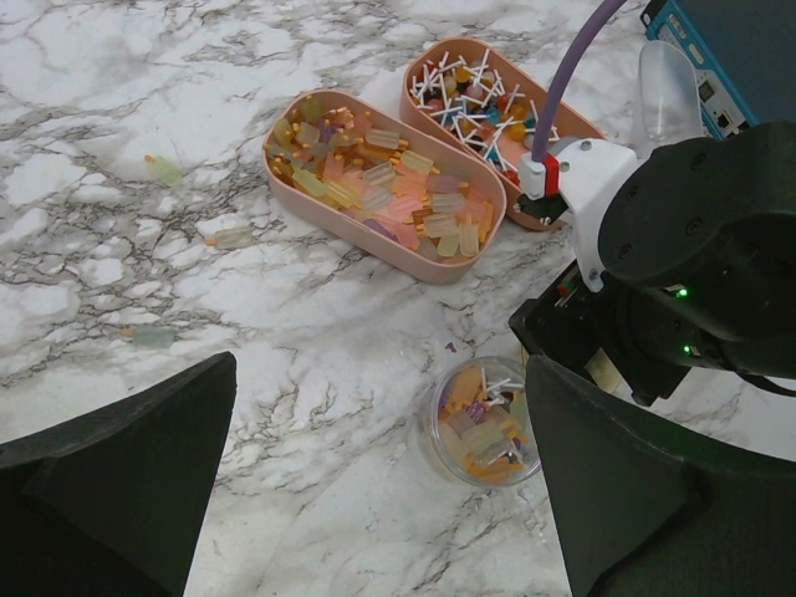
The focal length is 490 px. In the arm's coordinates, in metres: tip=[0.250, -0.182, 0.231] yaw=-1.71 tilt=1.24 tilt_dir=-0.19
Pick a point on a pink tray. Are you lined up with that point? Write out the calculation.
Pink tray: at (452, 161)
Where the gripper would land if lowered vertically: (351, 436)
Gap right in the image ≈ 0.074 m
Gap up in the image ≈ 0.216 m
Image right, in the arm's axes = (cos(yaw), sin(yaw)) = (cos(-1.71), sin(-1.71)) = (-0.139, -0.990)
Image up, in the arm's axes = (-sin(yaw), cos(yaw)) = (0.990, -0.139)
Move = gap right × image right + gap up × image up = 0.074 × (-0.139, -0.990) + 0.216 × (0.990, -0.139) = (0.204, -0.103) m
Goal = tip + move = (0.250, -0.182) + (0.204, -0.103) = (0.454, -0.285) m
Length of the move = √(0.204² + (-0.103)²) = 0.229 m
Lined up (within 0.02 m)? 0.229 ≥ 0.02, so no
